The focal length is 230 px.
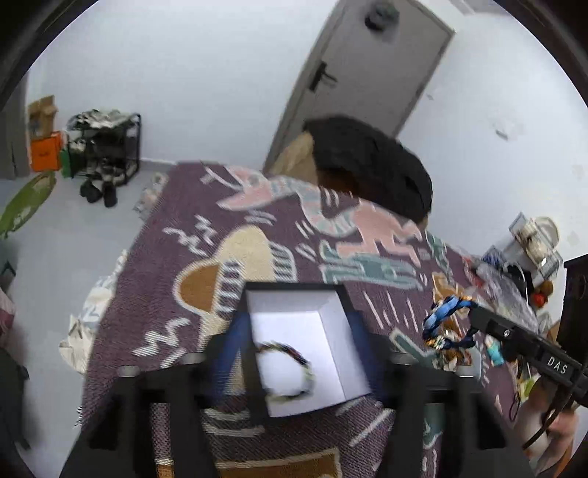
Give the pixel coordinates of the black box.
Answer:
[254, 405]

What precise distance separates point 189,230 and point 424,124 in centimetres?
167.6

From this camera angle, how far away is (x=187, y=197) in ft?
1.008

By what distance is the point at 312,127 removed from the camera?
1.871 feet

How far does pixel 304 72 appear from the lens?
1112 millimetres

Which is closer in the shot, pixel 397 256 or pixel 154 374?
pixel 154 374

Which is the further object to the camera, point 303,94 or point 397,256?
point 303,94

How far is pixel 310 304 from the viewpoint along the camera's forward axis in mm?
239

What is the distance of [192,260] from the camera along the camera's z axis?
246 millimetres

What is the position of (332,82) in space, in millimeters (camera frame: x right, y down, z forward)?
(243, -1160, 1172)

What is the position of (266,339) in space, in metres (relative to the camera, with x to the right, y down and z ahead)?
(-0.029, 0.084, 0.216)

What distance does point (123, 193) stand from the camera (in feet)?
3.928

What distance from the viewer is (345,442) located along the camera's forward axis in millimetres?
163

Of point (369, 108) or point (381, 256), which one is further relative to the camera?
point (369, 108)

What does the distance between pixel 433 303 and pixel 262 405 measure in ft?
1.222

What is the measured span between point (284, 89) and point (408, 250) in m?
1.346

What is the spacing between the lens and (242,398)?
0.168 meters

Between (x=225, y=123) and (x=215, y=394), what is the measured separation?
1642mm
